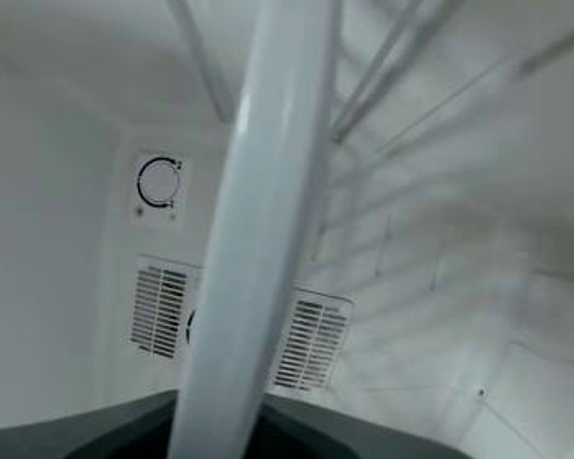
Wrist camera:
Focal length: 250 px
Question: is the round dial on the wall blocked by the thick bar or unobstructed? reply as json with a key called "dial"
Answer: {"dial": "unobstructed"}

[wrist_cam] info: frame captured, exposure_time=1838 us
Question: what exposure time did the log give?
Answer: the log gave an exposure time of 1838 us.

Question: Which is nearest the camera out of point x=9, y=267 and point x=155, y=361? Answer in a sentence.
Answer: Point x=9, y=267 is nearer.

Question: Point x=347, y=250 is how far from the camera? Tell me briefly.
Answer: About 218 millimetres.

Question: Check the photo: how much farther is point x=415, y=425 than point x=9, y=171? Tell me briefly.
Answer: By about 135 millimetres.

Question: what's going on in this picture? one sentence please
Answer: it's a view inside a pale, enclosed space, maybe a fridge, with a thick light-coloured bar crossing close to the camera and a round dial and slatted vents on the wall behind it.

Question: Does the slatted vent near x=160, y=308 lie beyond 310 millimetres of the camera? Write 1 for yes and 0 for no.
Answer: 0

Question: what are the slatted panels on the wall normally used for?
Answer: they're normally used to let air flow through.

